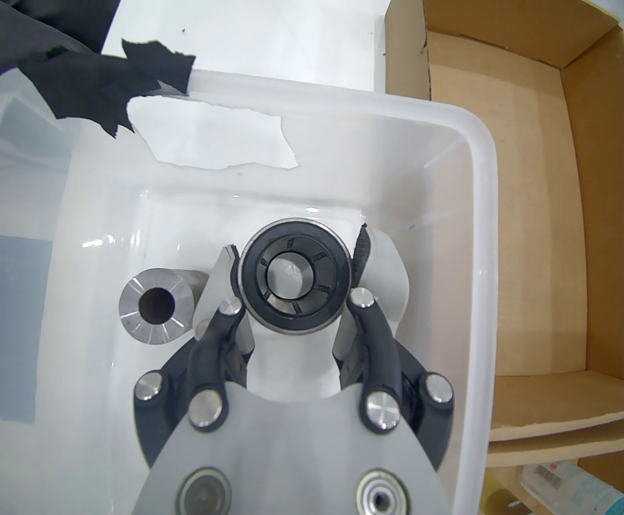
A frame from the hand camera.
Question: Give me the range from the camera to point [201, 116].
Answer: 9.5 cm

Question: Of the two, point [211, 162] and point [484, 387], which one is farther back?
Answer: Point [211, 162]

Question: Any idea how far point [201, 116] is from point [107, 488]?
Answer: 25.3 cm

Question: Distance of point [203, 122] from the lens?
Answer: 9.8 cm

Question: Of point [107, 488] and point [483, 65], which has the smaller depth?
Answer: Point [107, 488]

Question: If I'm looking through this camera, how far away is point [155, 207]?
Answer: 17.0 cm

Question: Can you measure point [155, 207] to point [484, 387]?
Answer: 21.2 cm

